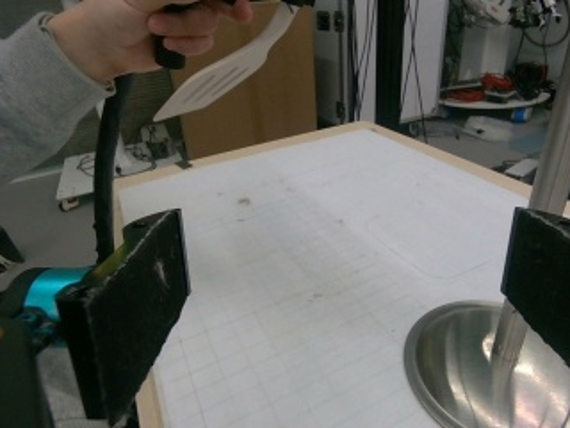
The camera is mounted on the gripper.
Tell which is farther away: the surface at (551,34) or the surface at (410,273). The surface at (551,34)
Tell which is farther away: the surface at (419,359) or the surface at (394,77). The surface at (394,77)
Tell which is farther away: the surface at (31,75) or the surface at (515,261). The surface at (31,75)
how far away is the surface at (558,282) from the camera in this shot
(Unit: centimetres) Around 7.3 cm
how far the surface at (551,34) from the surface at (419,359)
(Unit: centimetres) Around 402.5 cm
